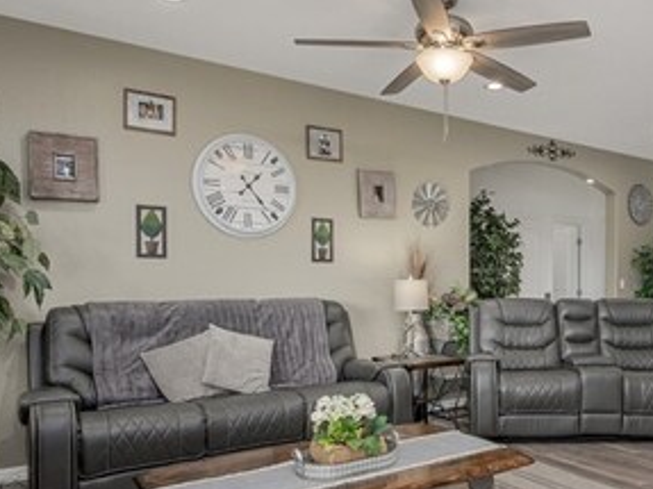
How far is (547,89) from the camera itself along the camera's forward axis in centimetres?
459

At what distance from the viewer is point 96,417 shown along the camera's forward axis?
3.24 m

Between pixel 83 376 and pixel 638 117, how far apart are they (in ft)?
15.9

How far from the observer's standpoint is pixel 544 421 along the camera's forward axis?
13.1 ft

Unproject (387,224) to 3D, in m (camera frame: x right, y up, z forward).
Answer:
(0.57, 0.16, 5.20)

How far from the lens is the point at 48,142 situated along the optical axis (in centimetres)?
412

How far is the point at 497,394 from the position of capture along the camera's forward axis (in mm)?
4057

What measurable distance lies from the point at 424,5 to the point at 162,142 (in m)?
2.35

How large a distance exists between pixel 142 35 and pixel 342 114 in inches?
60.2

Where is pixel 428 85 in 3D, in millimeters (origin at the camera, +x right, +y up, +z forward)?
(845, 1239, 4767)

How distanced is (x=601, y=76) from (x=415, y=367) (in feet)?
8.33

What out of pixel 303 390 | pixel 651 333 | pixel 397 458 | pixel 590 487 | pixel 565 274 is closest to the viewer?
pixel 397 458

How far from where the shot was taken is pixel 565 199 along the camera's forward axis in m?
7.65

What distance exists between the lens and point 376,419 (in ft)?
8.31

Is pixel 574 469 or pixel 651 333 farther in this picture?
pixel 651 333

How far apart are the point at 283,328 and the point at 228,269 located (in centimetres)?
63

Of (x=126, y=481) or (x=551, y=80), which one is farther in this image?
(x=551, y=80)

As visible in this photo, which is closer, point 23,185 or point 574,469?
point 574,469

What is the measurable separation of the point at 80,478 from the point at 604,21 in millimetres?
3668

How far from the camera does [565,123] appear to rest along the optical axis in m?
5.56

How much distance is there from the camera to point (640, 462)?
3.38m

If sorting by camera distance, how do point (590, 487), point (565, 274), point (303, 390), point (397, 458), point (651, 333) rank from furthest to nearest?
point (565, 274)
point (651, 333)
point (303, 390)
point (590, 487)
point (397, 458)

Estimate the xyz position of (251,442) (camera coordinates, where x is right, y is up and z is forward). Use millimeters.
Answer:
(-382, -1107, 3411)
